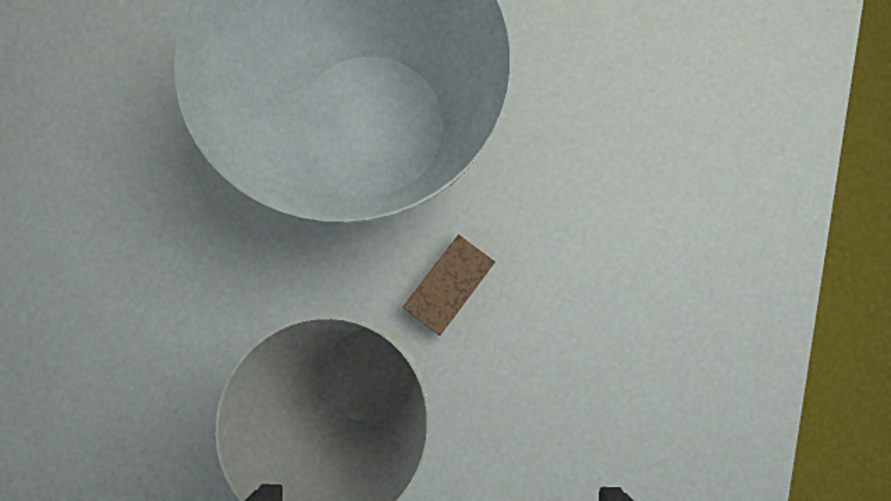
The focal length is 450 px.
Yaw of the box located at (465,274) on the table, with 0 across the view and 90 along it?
53°.
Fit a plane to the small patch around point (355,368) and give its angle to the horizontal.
0°.
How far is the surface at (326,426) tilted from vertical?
5°.
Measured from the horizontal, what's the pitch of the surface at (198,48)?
79°.
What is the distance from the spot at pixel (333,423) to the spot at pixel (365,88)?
0.226 metres.
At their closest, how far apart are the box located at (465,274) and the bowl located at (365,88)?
0.038 metres.
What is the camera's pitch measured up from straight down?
7°.
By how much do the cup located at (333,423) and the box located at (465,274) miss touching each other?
0.016 metres.
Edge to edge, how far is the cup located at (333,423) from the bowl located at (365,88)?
0.047 metres.
